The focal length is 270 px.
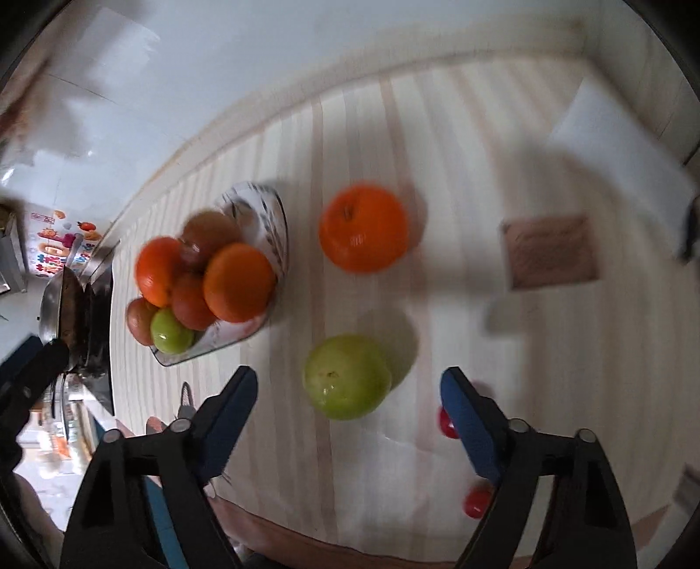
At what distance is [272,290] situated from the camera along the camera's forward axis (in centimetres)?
20.3

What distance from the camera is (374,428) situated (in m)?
0.183

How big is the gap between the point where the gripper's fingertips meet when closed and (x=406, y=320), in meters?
0.072

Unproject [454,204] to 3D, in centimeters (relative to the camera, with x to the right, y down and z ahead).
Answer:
(7.8, -6.8, 18.0)

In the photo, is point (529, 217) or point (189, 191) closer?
point (529, 217)

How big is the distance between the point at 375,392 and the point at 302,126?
0.281 metres

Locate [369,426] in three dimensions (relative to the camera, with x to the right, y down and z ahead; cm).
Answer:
(1.5, 9.6, 18.5)

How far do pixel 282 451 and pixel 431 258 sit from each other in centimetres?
20.8

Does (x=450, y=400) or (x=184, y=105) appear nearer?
(x=450, y=400)

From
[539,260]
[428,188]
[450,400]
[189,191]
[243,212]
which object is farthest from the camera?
[189,191]

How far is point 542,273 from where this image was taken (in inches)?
5.80

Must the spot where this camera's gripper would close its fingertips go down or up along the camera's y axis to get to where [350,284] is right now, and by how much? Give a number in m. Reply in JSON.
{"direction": "up", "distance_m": 0.046}

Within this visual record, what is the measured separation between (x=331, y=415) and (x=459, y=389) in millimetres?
87

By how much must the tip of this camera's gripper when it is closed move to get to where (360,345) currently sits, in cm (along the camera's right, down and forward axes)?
(0.6, -0.9, 2.3)

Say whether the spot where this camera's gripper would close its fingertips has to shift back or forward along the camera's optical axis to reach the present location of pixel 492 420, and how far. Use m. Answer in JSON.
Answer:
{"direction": "back", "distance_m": 0.058}

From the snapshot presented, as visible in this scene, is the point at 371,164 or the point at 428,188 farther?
the point at 371,164

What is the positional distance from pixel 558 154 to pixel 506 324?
0.147m

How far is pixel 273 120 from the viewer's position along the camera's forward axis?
28.3 cm

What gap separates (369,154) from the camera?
0.217 meters

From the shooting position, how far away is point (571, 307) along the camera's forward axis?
135 mm

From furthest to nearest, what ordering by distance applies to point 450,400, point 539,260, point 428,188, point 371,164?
1. point 371,164
2. point 428,188
3. point 539,260
4. point 450,400

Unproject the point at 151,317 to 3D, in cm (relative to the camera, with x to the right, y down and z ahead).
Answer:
(-22.9, 2.4, 25.5)

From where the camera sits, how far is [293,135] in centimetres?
26.2

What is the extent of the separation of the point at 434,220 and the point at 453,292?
0.179 feet

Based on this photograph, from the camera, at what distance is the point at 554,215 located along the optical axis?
14.6 centimetres

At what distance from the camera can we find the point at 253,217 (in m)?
0.250

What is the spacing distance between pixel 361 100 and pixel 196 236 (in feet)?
0.703
